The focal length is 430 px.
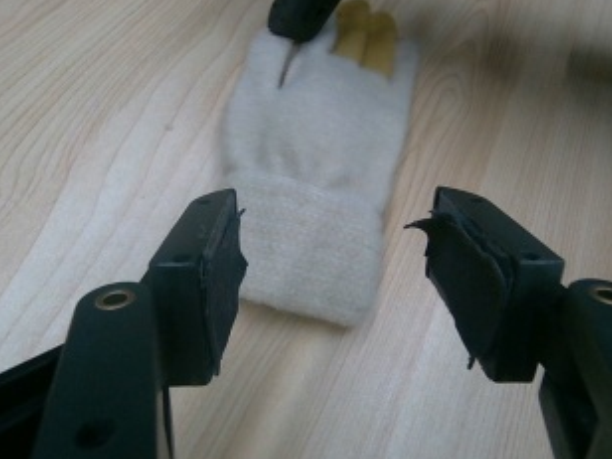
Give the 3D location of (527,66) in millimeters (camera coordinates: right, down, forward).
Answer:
(145, -107, 280)

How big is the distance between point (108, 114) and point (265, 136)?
3.08 inches

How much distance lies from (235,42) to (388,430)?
0.21 m

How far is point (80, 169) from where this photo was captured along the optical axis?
0.20 meters

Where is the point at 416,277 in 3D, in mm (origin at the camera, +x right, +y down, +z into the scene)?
(50, 22, 197)

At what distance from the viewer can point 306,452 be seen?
15.8cm

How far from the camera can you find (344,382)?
0.17 m

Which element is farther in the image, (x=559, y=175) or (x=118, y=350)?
(x=559, y=175)

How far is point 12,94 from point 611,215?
31.6 cm

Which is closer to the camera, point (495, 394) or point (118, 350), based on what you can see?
point (118, 350)

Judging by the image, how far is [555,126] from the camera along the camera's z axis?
25.8cm

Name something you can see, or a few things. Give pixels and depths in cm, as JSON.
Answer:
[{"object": "glove", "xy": [316, 161], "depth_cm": 20.0}]

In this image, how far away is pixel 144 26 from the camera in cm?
24.2

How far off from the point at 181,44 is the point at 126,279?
139mm

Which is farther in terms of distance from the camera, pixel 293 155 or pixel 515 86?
pixel 515 86

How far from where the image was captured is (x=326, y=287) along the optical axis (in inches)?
6.88

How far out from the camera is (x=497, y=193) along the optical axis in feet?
0.74

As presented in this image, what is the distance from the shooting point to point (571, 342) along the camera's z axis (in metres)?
0.07
